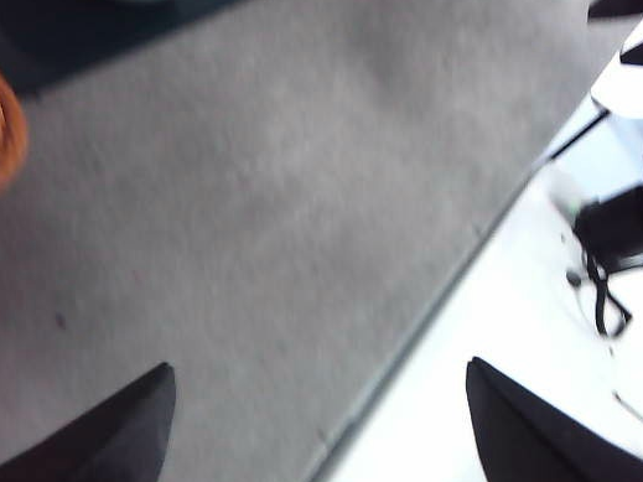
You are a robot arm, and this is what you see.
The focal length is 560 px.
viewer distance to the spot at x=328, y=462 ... 33 cm
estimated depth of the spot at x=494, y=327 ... 44 cm
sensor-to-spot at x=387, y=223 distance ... 42 cm
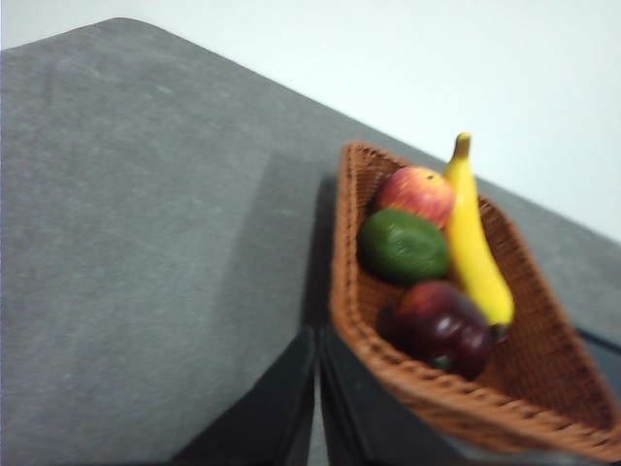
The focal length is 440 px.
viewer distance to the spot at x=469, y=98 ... 70 cm
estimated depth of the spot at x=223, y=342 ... 26 cm
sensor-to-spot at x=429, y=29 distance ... 64 cm
